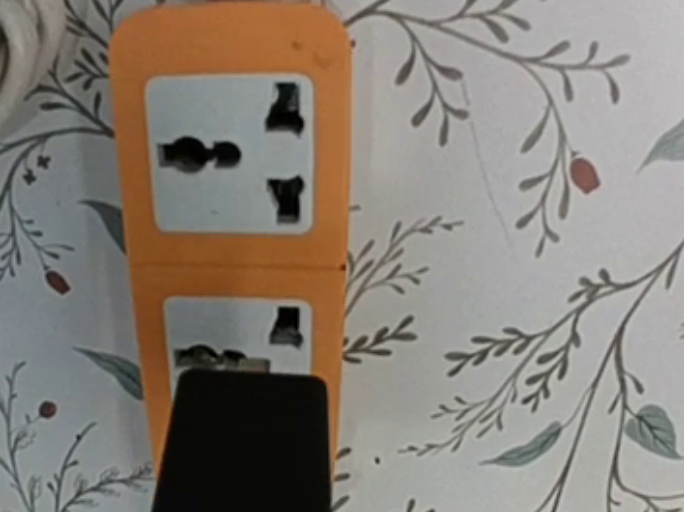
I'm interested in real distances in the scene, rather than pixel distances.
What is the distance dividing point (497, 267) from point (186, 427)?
0.345 feet

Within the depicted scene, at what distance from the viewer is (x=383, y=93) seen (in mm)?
156

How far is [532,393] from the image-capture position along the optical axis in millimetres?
193

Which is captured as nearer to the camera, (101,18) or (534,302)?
(101,18)

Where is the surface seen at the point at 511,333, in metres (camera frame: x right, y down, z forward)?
(0.049, 0.022, 0.185)

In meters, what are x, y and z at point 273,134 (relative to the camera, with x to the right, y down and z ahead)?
(-0.013, -0.024, 0.130)

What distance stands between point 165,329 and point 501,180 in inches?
3.59

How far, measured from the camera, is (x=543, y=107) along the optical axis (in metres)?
0.16

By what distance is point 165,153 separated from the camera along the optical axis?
132 millimetres

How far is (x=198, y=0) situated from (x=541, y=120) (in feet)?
0.29

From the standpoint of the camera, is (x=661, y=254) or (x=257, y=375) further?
(x=661, y=254)

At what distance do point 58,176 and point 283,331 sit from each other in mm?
74

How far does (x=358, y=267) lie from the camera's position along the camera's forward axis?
0.17 meters

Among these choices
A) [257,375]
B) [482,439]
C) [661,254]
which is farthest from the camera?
[482,439]

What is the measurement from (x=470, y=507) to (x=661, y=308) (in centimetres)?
9.2

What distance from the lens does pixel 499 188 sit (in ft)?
0.55

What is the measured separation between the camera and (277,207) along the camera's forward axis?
0.14m

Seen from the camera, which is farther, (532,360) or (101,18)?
(532,360)

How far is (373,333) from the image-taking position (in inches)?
7.25

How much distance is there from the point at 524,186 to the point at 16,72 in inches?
5.00

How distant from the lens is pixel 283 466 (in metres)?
0.09

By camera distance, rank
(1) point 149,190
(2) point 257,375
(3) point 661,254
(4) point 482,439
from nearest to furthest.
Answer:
(2) point 257,375
(1) point 149,190
(3) point 661,254
(4) point 482,439

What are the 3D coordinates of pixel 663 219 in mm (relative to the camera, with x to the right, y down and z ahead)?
(90, -10, 171)
